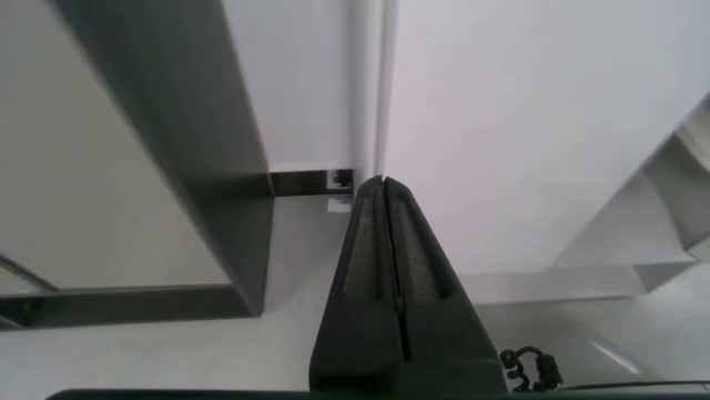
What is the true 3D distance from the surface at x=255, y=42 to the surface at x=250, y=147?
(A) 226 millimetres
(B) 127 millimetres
(B) 127 millimetres
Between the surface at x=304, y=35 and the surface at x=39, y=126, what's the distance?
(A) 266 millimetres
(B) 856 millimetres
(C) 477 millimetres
(A) 266 millimetres
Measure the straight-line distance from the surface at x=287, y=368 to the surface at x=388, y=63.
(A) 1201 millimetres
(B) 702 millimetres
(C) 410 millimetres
(C) 410 millimetres
